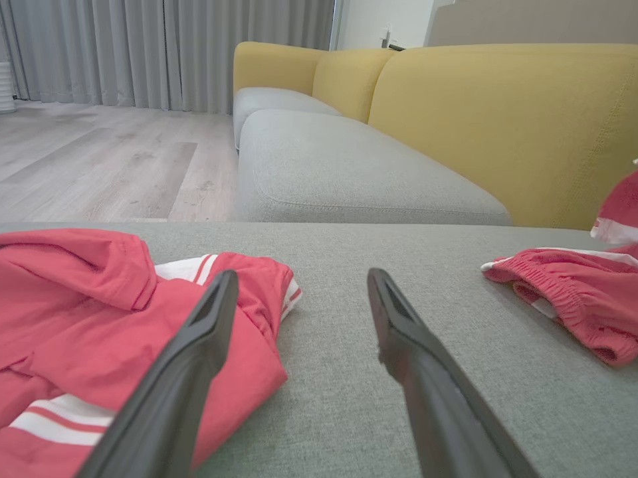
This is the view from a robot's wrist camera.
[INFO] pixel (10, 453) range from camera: 11.4 cm.
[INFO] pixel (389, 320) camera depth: 8.6 cm.
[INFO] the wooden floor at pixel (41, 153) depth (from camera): 160.3 cm.
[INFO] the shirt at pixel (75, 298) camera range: 18.4 cm.
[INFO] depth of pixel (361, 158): 76.8 cm.
